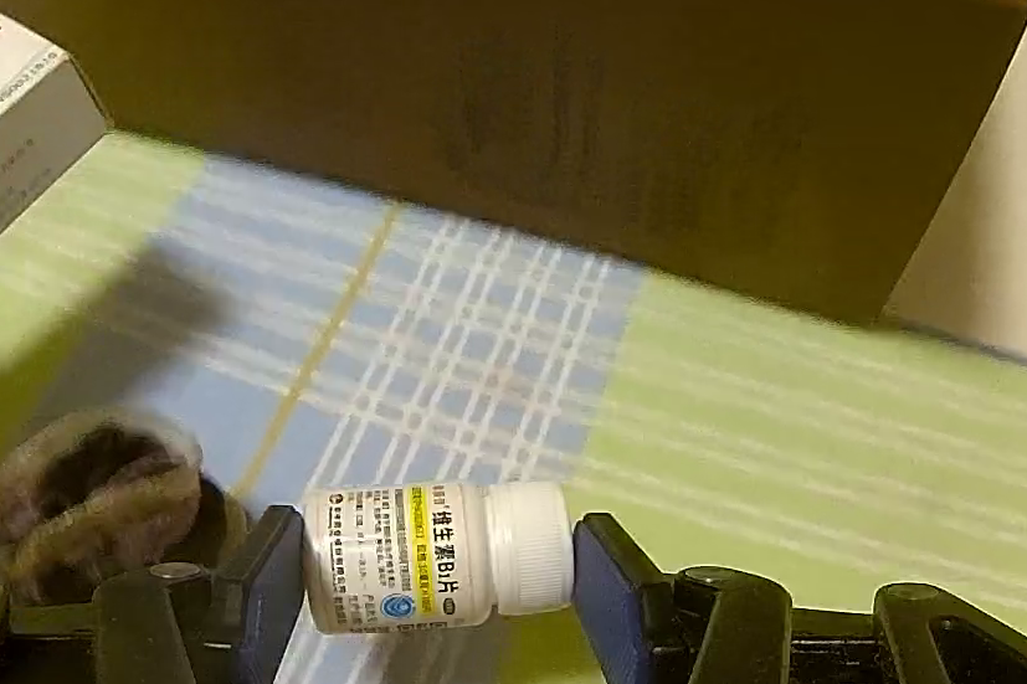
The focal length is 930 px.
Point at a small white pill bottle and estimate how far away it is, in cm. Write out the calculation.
Position in the image: (425, 551)
Edge pixels: (433, 483), (442, 628)
Apparent size = sqrt((442 - 433)**2 + (628 - 483)**2) = 145 px
Real size ~ 2.3 cm
Depth = focal length * real size / apparent size = 930 * 2.3 / 145 = 14.8 cm
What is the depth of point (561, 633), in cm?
20.6
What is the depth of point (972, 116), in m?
0.18
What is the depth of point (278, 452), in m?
0.24
